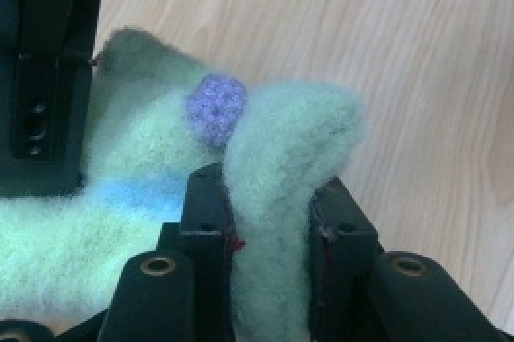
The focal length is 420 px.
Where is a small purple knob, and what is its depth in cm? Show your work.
Position in the image: (217, 107)
Edge pixels: (198, 136), (228, 77)
Span in the image = sqrt((228 - 198)**2 + (136 - 77)**2) = 66 px
Real span ~ 1.7 cm
Distance from the camera = focal length * real span / span in the image = 420 * 1.7 / 66 = 10.8 cm
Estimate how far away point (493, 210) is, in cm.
20.0
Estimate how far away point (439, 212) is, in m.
0.210
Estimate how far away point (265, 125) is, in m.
0.091
